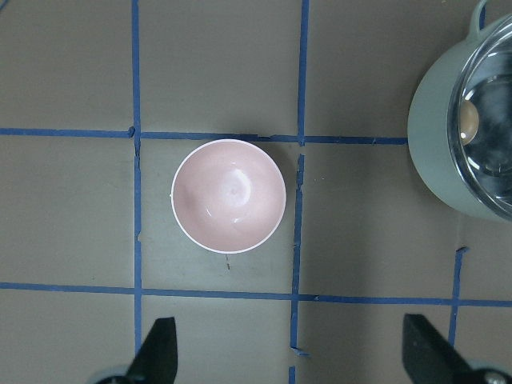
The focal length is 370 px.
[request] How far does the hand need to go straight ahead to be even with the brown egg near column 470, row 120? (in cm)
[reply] Looks like 32.5 cm.
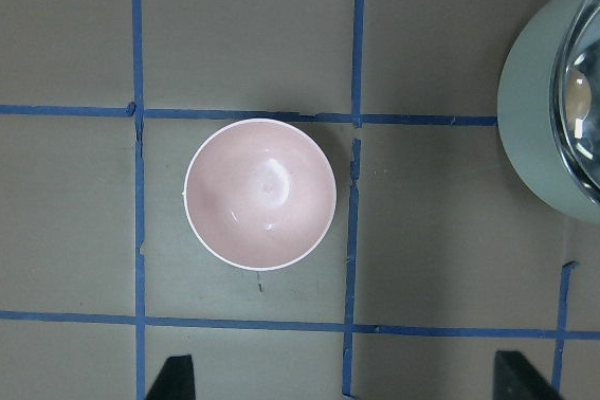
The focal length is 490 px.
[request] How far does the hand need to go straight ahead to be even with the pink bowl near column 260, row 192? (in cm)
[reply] Looks like 37.9 cm.
